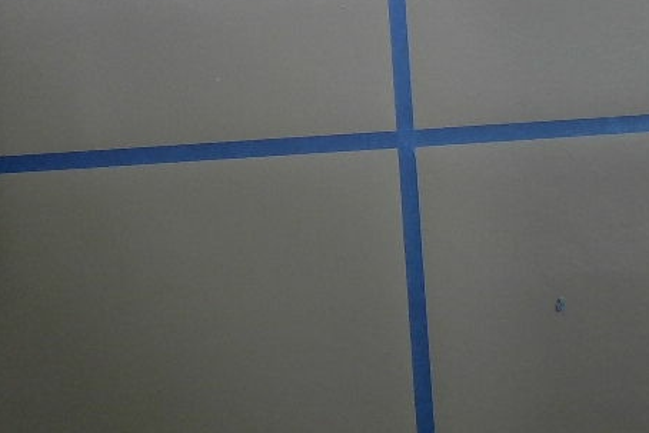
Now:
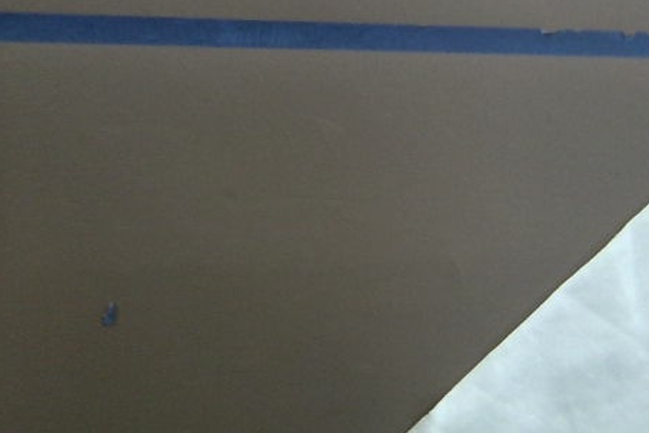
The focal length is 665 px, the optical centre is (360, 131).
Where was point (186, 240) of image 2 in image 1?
[601, 254]
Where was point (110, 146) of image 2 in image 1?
[551, 199]
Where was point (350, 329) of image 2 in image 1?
out of view
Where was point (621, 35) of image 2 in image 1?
out of view
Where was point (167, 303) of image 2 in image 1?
[594, 294]
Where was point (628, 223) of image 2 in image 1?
out of view
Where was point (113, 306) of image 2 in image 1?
[562, 298]
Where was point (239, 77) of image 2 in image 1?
[623, 151]
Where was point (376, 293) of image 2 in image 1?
out of view
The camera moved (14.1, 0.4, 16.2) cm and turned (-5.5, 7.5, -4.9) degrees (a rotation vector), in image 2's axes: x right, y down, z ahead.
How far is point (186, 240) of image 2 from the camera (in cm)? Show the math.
Same point in image 1: (601, 254)
Lens distortion: small
Without the rotation = (601, 254) rotated by (5.5, -7.5, 4.9) degrees = (496, 201)
Parallax in x = 496 - 186 = 310 px
Pixels from centre = 496 - 360 = 136 px
Depth = (focal length × move right - pixels from centre × move ahead) / parallax = (665 × 14.1 - 136 × 16.2) / 310 = (9376.5 - 2203.2) / 310 = 7173.3 / 310 = 23.1 cm
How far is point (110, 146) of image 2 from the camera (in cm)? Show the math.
Same point in image 1: (551, 199)
Lens distortion: small
Without the rotation = (551, 199) rotated by (5.5, -7.5, 4.9) degrees = (455, 146)
Parallax in x = 455 - 110 = 345 px
Pixels from centre = 455 - 360 = 95 px
Depth = (focal length × move right - pixels from centre × move ahead) / parallax = (665 × 14.1 - 95 × 16.2) / 345 = (9376.5 - 1539) / 345 = 7837.5 / 345 = 22.7 cm
